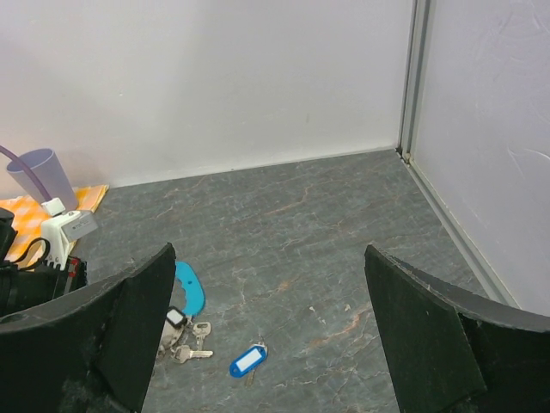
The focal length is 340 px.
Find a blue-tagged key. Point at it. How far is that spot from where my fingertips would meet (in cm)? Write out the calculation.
Where the fingertips would meet: pixel (269, 254), depth ≈ 14.9 cm
Blue-tagged key: pixel (253, 357), depth ≈ 41.2 cm
Ahead = object depth − fingertip depth = 41.2 − 14.9 = 26.3 cm
Right of the fingertips ≈ -2.3 cm
Down from the fingertips ≈ 16.3 cm
Total distance = √(ahead² + right² + down²) = √(26.3² + (-2.3)² + 16.3²) = 31.0 cm
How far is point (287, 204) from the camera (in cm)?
63.7
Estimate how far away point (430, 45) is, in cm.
60.7
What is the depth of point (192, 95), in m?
0.679
